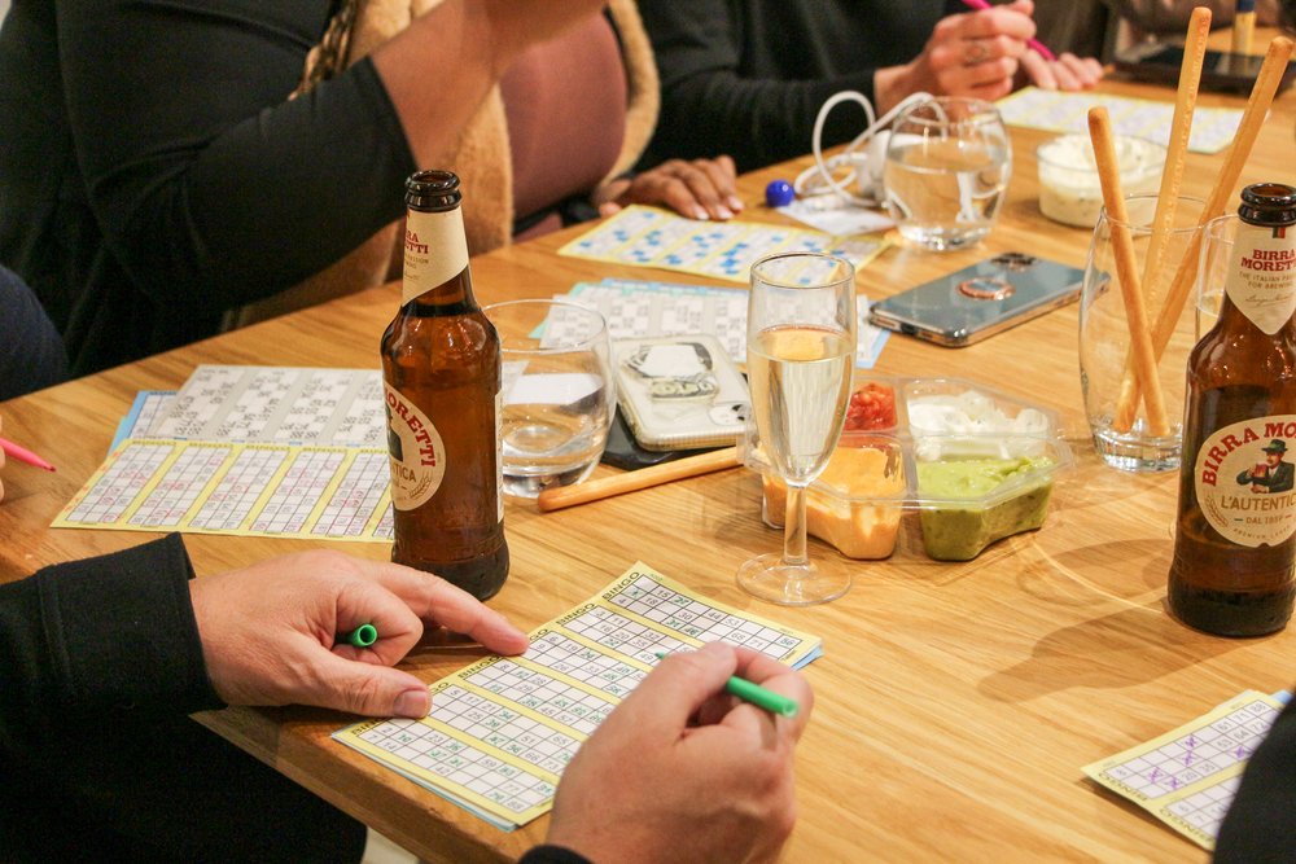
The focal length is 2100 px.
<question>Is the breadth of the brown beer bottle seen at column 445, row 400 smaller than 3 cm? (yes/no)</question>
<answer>No</answer>
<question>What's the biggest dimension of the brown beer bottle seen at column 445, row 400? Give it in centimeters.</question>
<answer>21.3 cm</answer>
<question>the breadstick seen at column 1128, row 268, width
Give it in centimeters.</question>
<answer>1.1 cm</answer>
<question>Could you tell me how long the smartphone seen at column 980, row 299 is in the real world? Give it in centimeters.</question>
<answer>15.0 cm</answer>
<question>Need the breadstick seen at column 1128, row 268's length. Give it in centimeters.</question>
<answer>18.7 cm</answer>
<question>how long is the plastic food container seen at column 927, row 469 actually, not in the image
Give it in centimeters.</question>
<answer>17.0 cm</answer>
